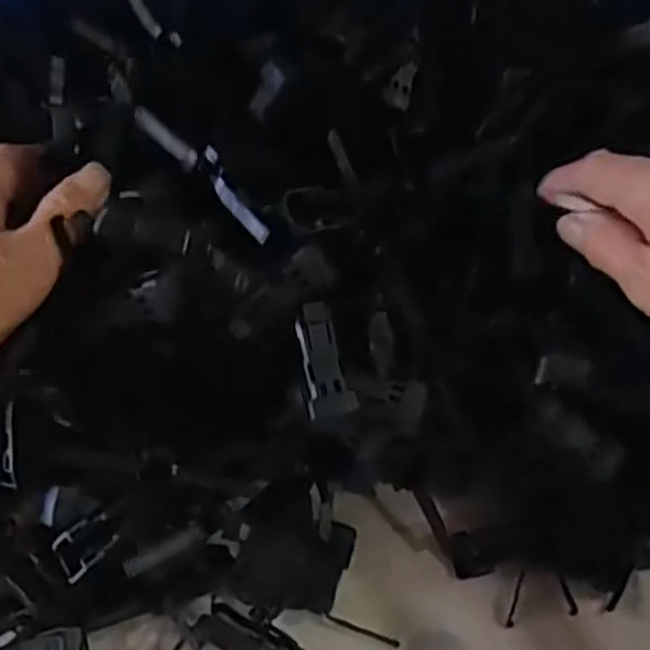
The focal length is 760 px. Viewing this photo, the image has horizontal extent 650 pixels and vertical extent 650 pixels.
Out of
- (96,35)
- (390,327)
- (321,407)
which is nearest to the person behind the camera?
(321,407)

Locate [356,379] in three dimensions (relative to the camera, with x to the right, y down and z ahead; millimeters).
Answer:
(13, 23, 322)

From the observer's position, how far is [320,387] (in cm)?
29.3

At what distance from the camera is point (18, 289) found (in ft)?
0.969

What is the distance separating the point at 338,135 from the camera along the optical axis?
0.356m

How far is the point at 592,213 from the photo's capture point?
0.333 m

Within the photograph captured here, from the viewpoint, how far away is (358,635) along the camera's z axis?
36.1cm

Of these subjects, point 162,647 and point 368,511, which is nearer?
point 162,647

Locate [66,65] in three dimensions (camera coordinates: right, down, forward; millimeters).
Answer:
(-123, -123, 366)

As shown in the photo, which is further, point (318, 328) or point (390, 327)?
point (390, 327)

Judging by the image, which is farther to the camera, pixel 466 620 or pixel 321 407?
pixel 466 620

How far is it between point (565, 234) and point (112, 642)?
283mm

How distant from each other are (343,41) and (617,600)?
30.9cm

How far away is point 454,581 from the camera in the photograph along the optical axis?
1.237 feet

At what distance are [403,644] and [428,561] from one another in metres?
0.044

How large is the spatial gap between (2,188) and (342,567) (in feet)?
0.785

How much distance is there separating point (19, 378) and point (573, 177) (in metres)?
0.259

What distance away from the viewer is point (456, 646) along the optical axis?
35.9 cm

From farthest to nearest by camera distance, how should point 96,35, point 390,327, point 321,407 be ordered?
1. point 96,35
2. point 390,327
3. point 321,407

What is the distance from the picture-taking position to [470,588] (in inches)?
14.75

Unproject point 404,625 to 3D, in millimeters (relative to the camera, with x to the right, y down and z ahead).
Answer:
(39, 146, 364)

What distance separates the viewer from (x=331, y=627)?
0.362m

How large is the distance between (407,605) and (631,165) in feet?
0.745
